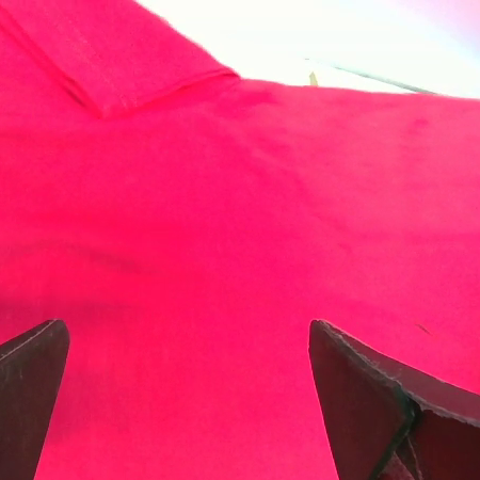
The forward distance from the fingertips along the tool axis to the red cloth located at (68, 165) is 104 mm.
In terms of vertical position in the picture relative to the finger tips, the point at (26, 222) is further up.
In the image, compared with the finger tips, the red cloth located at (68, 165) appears higher.
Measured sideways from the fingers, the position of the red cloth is 66 mm left.
